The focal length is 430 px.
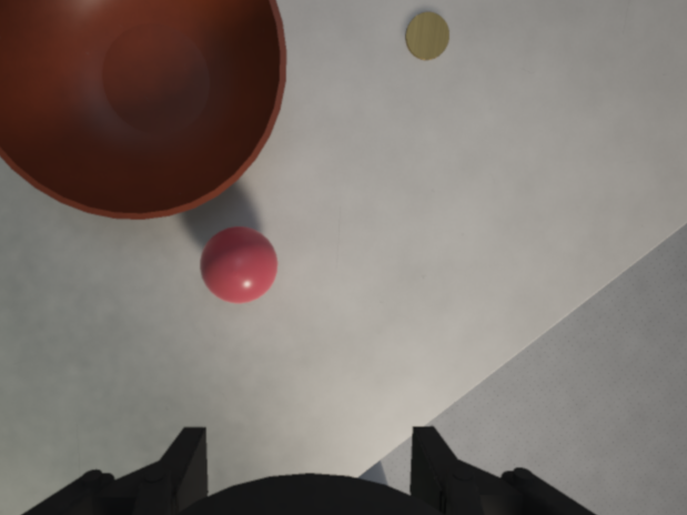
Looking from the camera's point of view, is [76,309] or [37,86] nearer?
[37,86]

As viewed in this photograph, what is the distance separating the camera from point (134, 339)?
25.9 centimetres

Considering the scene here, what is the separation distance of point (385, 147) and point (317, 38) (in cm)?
7.1

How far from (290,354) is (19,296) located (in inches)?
6.53

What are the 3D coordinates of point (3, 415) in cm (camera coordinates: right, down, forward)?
(-21.3, 9.9, 25.9)

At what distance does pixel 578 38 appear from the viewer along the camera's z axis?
25.8 cm

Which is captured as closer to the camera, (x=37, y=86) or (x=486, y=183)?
(x=37, y=86)

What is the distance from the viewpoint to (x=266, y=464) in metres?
0.286

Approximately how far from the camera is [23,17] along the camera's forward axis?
197 mm

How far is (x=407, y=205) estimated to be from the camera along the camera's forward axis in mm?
264

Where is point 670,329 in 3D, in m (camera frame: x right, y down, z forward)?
(0.766, 0.168, 1.061)

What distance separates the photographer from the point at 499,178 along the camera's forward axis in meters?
0.268

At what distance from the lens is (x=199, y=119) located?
0.775 ft

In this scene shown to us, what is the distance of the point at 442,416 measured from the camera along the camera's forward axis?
103.5cm

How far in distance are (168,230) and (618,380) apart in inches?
45.64

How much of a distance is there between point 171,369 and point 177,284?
55 millimetres
